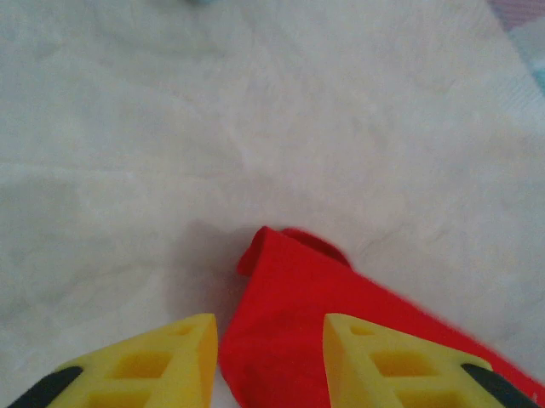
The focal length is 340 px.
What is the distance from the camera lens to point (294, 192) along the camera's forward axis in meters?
0.209

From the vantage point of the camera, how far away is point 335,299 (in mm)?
166

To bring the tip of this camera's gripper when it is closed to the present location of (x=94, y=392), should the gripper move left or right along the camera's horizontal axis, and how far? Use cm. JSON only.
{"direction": "left", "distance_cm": 3.1}

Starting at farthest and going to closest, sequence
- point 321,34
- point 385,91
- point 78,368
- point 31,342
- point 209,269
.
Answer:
point 385,91
point 321,34
point 209,269
point 31,342
point 78,368

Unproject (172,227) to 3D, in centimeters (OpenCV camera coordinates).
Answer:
(-4.7, 1.1, 16.6)

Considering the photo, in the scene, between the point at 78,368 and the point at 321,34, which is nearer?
the point at 78,368

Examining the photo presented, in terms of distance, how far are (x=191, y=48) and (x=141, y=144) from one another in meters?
0.057

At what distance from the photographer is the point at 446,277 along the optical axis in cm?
31.1

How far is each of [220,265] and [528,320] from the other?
1.465 ft

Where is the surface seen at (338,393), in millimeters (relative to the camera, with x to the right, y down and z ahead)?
(17, 44, 78)

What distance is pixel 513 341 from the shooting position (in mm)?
395

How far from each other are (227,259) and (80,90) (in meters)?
0.107

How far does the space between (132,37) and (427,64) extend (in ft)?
0.818

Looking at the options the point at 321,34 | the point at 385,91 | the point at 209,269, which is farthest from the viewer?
the point at 385,91

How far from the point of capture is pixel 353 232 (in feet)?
0.785

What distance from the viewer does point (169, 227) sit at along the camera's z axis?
16.5cm

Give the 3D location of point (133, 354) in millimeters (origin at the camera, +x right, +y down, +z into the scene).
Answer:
(-28, 31, 70)

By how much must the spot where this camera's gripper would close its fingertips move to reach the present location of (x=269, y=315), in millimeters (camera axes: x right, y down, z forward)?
(0, 19, 70)

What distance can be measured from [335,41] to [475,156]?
21.1cm

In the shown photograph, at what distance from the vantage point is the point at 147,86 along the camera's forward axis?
159 mm

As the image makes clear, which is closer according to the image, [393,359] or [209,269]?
[393,359]

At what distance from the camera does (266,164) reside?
0.197 meters

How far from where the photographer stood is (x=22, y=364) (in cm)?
13.2

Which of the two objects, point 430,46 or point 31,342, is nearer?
point 31,342

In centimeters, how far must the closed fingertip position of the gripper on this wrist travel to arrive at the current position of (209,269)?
9.0

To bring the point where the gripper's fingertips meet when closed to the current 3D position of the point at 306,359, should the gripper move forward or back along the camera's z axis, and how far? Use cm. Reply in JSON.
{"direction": "forward", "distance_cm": 7.7}

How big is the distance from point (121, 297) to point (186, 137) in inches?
3.28
